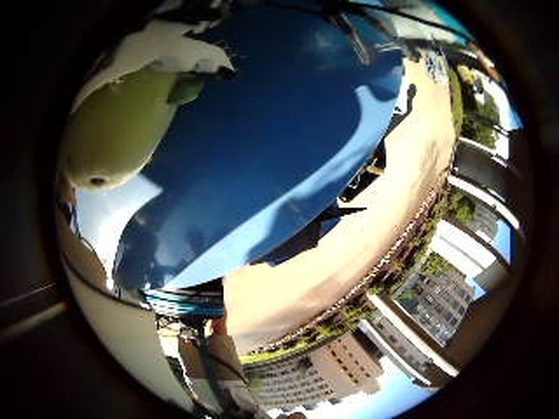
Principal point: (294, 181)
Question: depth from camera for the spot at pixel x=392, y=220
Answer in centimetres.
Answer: It's roughly 225 cm from the lens.

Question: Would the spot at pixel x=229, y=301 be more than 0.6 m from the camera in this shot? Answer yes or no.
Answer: Yes.

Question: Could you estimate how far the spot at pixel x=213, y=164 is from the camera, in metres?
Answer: Approximately 0.10 m.

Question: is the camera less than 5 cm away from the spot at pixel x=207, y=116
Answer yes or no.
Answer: No.

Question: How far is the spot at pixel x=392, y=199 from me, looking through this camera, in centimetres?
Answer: About 189 cm.

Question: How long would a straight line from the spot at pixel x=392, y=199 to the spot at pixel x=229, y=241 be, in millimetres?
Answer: The distance is about 2482 mm.

